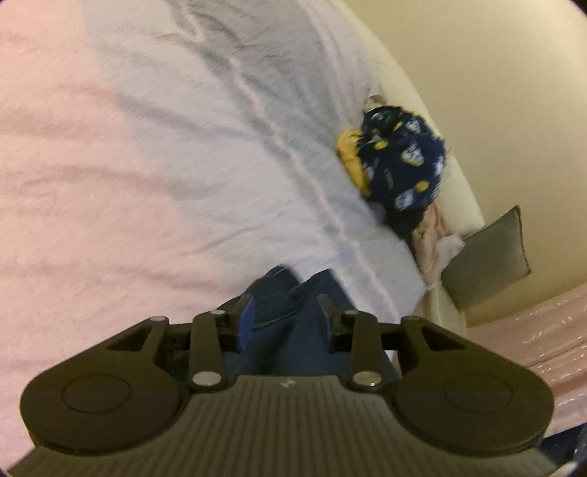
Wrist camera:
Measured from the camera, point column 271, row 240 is 38.6 cm away.
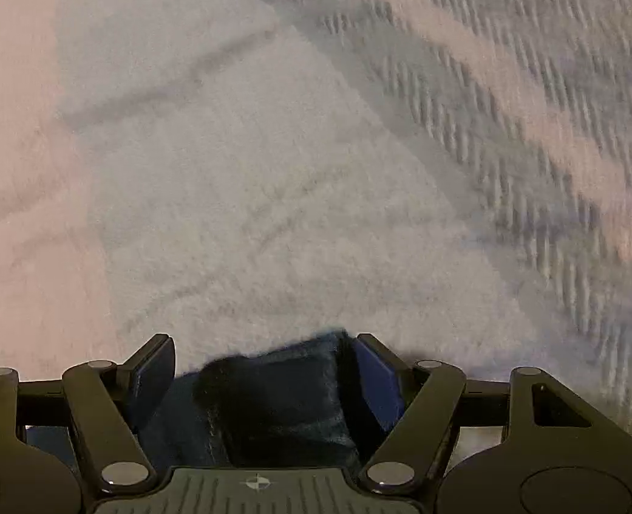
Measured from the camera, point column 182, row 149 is 30.7 cm away.
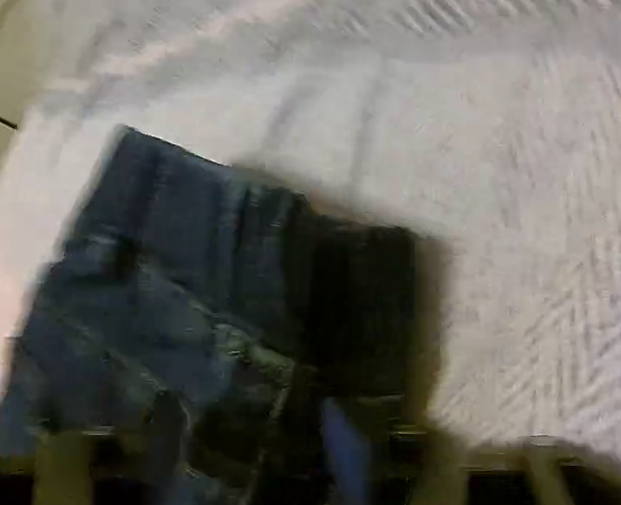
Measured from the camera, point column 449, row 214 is 19.1 cm away.
